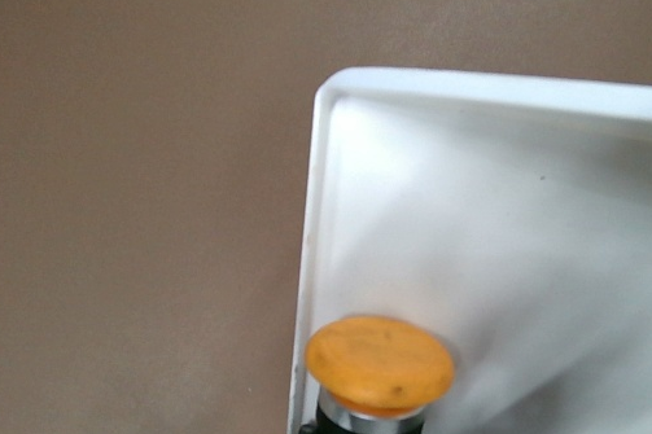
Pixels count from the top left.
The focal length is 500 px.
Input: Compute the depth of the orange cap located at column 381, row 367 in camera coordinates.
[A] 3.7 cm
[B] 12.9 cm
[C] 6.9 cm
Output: B
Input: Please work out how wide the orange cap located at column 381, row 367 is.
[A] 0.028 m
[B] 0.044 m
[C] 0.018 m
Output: A
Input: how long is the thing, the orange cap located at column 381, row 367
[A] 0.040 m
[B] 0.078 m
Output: A
